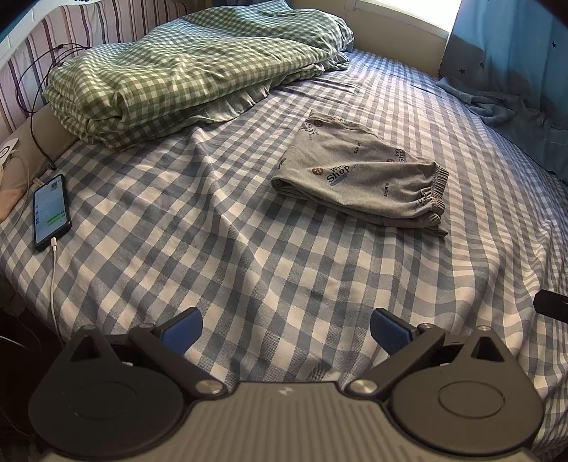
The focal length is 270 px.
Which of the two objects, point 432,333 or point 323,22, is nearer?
point 432,333

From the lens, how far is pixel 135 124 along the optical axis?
13.82 inches

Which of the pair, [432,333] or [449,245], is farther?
[449,245]

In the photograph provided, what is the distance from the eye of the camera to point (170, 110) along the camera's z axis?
0.384m

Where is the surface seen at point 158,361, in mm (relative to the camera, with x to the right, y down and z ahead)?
(-39, 35, 69)

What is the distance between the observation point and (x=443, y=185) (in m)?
0.376

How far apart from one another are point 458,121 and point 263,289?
0.868 metres

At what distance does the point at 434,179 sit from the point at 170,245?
0.414 m

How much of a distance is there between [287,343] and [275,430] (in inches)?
7.88

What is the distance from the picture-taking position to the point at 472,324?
0.280m

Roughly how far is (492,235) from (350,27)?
1217 millimetres

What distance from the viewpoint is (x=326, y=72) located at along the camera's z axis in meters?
0.726

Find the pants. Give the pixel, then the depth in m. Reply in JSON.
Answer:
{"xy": [359, 178], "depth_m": 0.378}

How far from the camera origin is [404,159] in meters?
0.411

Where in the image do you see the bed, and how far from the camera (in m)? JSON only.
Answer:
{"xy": [249, 270], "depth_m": 0.273}

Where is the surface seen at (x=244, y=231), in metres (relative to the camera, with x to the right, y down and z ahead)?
(-0.052, -0.019, 0.326)

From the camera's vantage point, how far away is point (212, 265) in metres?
0.296

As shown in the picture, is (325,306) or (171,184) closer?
(325,306)

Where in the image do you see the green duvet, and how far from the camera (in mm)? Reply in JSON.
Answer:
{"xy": [185, 71], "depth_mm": 396}

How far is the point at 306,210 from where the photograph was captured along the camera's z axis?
36.1 centimetres
